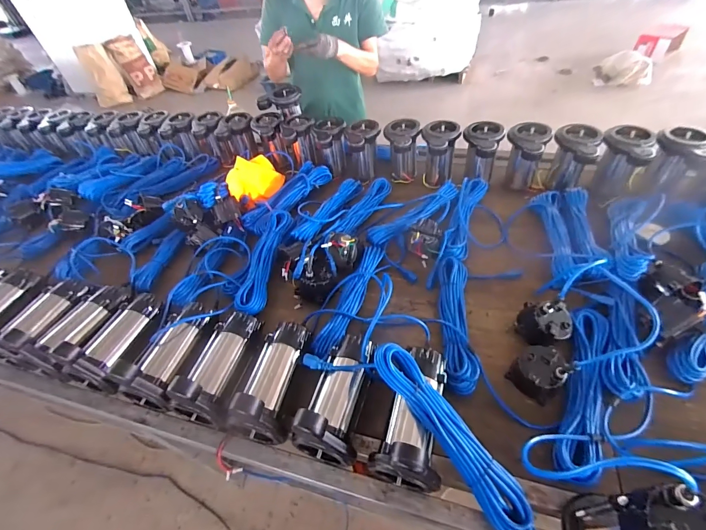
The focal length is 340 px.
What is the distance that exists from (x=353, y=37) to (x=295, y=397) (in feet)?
4.145

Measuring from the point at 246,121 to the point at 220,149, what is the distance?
0.616ft

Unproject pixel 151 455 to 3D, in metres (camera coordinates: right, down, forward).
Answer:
(-0.882, 0.832, 1.494)

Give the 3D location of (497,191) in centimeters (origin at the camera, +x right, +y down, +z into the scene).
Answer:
(51.9, -26.2, 122.7)

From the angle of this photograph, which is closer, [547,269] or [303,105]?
[547,269]

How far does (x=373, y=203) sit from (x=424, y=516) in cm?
83.3

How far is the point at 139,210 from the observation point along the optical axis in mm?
1153

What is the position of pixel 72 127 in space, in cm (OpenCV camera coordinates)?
(-112.7, -55.2, 137.2)

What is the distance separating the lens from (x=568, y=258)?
2.732 feet

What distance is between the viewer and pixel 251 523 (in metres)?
1.226

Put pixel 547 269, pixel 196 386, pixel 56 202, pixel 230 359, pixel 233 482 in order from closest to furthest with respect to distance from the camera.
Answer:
1. pixel 196 386
2. pixel 230 359
3. pixel 547 269
4. pixel 56 202
5. pixel 233 482

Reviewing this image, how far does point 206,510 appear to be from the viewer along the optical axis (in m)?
1.313

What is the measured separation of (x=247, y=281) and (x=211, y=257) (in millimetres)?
166

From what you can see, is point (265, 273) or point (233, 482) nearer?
point (265, 273)

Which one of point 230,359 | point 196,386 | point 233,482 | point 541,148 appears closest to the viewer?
point 196,386

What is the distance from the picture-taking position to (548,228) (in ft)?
3.104

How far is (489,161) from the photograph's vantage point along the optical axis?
1.104 meters

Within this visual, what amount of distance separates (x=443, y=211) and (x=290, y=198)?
48.5 cm

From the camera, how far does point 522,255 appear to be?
2.997 feet

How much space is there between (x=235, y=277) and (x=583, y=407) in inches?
33.09

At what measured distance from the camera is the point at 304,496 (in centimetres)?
127.9

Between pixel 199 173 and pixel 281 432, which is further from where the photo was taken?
pixel 199 173

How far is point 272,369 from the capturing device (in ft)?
2.328
